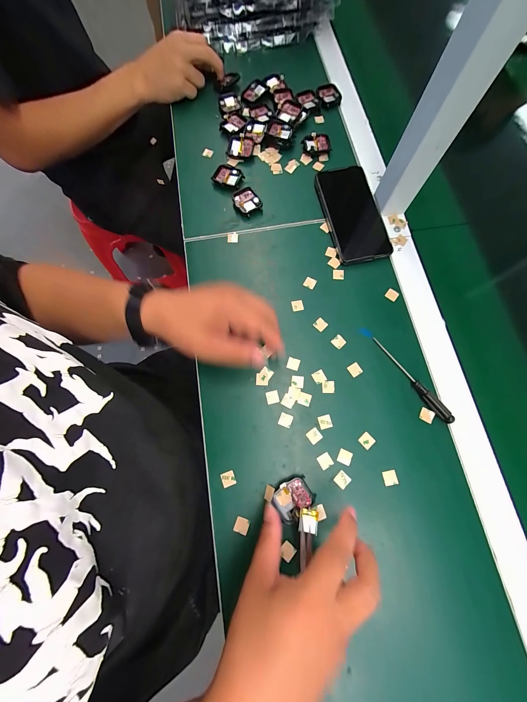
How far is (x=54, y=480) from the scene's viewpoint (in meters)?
0.191

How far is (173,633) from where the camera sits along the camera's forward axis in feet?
0.958

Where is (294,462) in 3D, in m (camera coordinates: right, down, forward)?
(0.037, 0.134, 0.309)

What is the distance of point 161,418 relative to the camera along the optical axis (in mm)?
298

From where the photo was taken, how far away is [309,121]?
17.50 inches

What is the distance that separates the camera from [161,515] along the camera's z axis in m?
0.259

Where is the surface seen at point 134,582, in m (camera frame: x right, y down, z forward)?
(-0.114, 0.206, 0.228)

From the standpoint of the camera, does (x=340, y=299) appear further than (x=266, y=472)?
Yes

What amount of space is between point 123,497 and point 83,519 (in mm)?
34

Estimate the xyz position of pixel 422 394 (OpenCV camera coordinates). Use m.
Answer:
(0.198, 0.053, 0.320)

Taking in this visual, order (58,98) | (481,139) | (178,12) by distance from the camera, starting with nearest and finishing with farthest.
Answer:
(58,98), (178,12), (481,139)

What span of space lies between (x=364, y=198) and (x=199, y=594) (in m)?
0.614

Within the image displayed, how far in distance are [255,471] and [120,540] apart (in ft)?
0.469

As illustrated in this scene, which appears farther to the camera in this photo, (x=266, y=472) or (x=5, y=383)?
(x=266, y=472)

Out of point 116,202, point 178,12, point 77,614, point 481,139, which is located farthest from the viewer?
point 481,139

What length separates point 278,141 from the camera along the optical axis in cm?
42.9

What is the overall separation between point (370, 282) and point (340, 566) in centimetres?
33.1

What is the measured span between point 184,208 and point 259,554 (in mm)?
455

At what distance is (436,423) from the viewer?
31.7 cm

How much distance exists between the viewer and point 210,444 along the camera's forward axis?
315mm

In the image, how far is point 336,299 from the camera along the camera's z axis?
1.198 ft

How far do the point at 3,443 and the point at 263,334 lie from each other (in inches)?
8.47

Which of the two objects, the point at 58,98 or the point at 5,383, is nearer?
the point at 5,383
